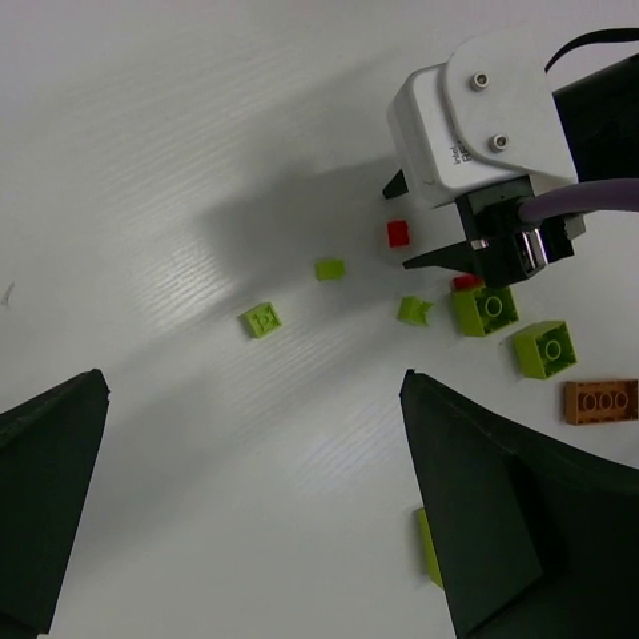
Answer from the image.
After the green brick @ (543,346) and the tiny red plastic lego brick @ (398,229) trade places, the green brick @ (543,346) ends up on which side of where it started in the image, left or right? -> Left
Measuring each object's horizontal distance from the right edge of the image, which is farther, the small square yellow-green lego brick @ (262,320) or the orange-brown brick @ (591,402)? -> The small square yellow-green lego brick
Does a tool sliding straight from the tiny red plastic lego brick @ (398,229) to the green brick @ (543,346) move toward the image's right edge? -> Yes
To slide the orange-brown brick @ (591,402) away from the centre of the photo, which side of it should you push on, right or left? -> Left
